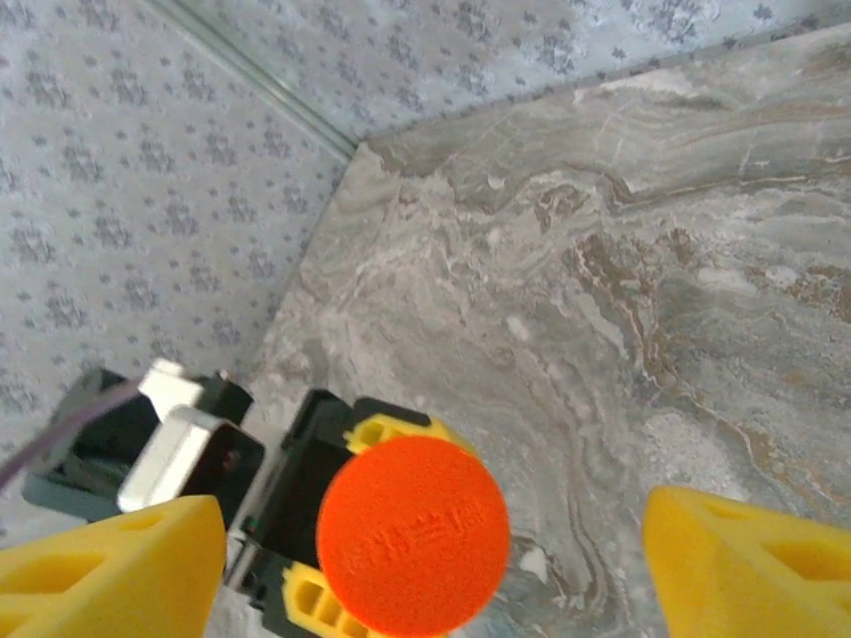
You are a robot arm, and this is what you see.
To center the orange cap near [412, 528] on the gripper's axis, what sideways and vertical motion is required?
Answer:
Shift 0.5 cm left and 3.4 cm down.
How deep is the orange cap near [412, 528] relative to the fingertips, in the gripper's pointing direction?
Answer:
I'd say 2.9 cm.
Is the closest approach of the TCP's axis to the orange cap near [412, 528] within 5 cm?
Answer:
yes
